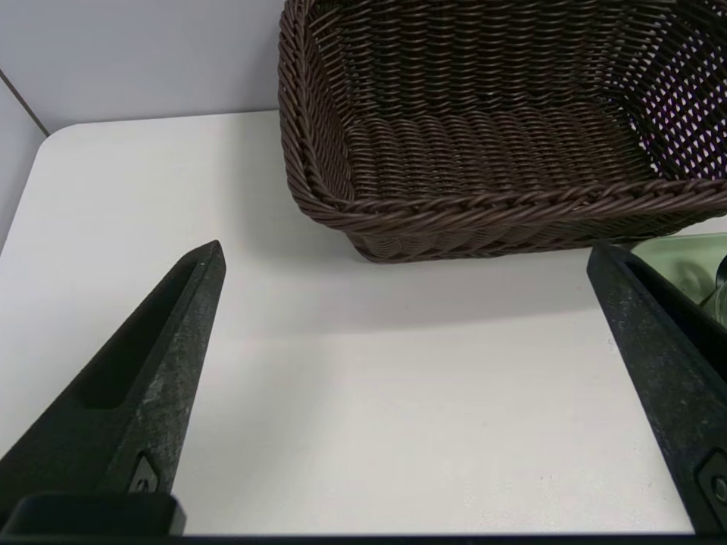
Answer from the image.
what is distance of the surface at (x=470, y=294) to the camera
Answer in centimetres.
32.3
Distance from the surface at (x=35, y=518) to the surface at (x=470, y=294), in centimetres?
28.9
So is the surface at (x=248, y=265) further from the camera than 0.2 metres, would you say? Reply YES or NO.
YES
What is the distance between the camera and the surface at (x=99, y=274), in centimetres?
33.7
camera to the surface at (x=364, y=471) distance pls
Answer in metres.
0.269
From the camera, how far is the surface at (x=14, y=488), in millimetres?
61
